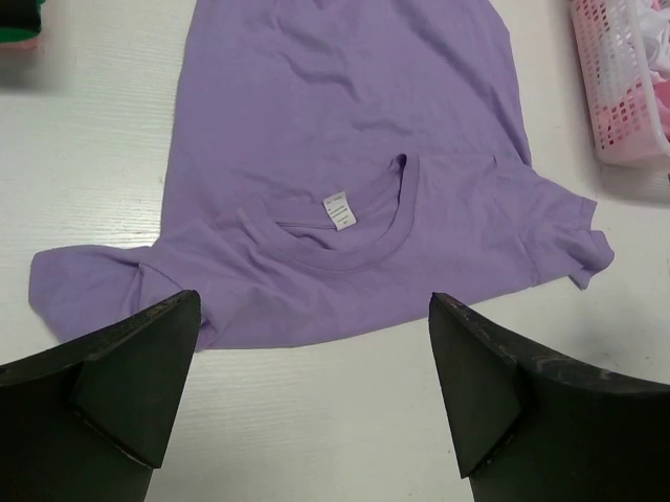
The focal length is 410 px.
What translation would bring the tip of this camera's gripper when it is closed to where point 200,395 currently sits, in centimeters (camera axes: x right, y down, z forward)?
(-10.1, 10.2, 19.4)

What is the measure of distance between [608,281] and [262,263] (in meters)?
0.490

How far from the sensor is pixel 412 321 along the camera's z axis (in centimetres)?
43.4

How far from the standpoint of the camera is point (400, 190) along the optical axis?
45.7 cm

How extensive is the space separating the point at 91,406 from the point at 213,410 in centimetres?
28.4

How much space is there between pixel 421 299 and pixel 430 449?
152 mm

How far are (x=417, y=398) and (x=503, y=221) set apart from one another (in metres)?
0.243

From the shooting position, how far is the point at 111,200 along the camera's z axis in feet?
1.132

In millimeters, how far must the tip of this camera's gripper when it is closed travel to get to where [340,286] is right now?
259

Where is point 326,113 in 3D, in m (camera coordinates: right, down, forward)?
(-0.001, -0.152, 0.439)

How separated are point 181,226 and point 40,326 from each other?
131 mm

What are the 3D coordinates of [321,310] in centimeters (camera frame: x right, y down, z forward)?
(-0.5, 5.3, 39.4)

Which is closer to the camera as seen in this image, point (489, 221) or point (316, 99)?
point (316, 99)

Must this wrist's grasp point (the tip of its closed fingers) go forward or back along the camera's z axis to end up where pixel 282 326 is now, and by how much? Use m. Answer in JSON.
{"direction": "forward", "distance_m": 0.227}

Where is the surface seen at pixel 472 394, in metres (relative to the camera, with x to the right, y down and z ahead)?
(0.037, 0.035, 0.103)

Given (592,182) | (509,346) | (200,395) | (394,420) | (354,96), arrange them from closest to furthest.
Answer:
(509,346)
(200,395)
(394,420)
(354,96)
(592,182)

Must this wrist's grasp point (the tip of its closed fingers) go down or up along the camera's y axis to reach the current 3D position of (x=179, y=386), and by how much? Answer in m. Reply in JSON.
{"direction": "down", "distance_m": 0.026}

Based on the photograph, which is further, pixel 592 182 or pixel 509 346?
pixel 592 182

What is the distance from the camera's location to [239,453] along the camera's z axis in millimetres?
346

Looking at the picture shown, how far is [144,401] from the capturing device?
10.7cm

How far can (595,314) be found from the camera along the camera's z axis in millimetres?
542

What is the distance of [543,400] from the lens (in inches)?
2.72

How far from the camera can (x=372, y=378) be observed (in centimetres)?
40.5

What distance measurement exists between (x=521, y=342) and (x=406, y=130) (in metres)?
0.421

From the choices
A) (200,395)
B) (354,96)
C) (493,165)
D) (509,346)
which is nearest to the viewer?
(509,346)

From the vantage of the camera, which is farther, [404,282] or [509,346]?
[404,282]

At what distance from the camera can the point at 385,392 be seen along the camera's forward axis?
40.7 centimetres
